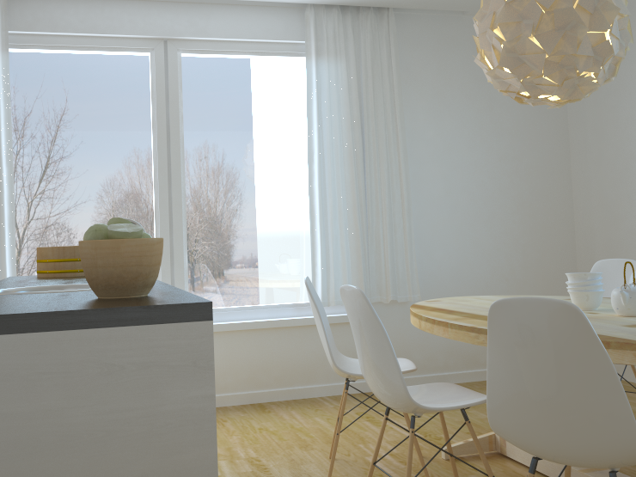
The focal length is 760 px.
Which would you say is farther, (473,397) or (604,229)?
(604,229)

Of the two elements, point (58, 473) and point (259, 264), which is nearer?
point (58, 473)

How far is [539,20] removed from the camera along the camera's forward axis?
293cm

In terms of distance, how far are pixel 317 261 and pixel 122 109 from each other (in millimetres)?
1660

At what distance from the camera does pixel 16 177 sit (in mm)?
4774

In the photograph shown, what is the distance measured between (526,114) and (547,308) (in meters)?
4.10

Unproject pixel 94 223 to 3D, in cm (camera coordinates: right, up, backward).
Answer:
(-146, 10, -492)

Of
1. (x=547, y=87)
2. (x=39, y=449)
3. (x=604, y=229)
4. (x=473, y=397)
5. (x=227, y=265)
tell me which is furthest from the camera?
(x=604, y=229)

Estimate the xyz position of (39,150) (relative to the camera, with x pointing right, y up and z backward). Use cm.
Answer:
(-179, 56, -482)

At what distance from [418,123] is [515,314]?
3.64 m

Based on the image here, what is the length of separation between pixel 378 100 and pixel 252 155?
0.98 metres

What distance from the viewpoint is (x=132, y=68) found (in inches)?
197

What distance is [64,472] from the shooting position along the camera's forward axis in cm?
152

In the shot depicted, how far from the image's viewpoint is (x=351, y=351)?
210 inches

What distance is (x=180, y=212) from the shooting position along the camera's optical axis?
5055 millimetres

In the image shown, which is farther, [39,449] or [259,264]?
[259,264]

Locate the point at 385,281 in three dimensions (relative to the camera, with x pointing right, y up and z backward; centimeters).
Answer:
(47, -30, -532)

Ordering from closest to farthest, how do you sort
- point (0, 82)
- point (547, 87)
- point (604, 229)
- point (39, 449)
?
1. point (39, 449)
2. point (547, 87)
3. point (0, 82)
4. point (604, 229)

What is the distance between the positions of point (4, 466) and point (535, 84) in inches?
95.3

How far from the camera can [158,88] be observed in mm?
5018

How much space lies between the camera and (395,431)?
4.26 metres

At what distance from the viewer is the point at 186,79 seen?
511 centimetres

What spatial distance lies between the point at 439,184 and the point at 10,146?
9.67ft
